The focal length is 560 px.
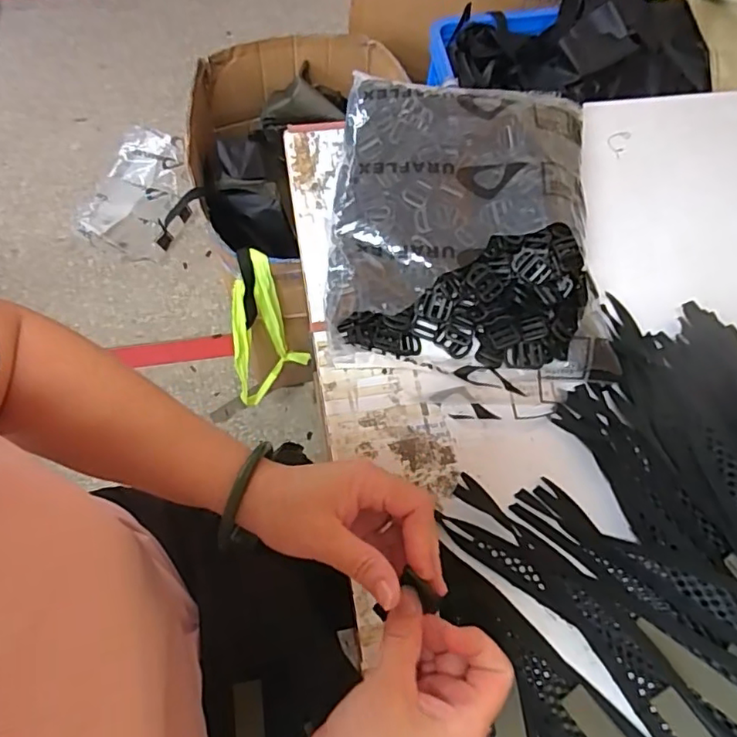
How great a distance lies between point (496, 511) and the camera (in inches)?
18.27

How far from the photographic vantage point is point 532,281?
54.5 cm

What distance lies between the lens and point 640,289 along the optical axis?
1.910 ft

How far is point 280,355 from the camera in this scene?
1082mm

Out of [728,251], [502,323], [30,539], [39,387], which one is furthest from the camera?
[728,251]

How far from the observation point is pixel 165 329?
4.453 feet

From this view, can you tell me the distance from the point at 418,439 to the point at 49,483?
0.310m

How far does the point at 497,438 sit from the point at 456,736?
270 mm

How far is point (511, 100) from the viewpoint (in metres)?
0.601

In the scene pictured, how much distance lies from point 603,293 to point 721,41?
77.0cm

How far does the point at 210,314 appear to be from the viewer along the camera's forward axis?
4.506ft

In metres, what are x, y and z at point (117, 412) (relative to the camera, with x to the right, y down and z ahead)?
(-0.155, 0.028, 0.348)

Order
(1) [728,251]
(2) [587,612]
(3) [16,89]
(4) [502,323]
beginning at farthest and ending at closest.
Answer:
1. (3) [16,89]
2. (1) [728,251]
3. (4) [502,323]
4. (2) [587,612]

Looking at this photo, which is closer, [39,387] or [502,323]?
[39,387]

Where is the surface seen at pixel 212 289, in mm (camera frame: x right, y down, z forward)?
(-391, -198, 1404)

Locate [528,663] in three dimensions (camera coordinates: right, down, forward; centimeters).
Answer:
(12.3, 22.9, 43.5)

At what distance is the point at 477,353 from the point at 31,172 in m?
1.475

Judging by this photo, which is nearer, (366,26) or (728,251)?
(728,251)

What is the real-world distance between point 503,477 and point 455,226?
0.814 ft

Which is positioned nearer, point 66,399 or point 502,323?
point 66,399

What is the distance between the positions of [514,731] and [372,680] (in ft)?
0.608

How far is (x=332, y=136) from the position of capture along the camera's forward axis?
65.0cm

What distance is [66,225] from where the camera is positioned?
4.613 feet
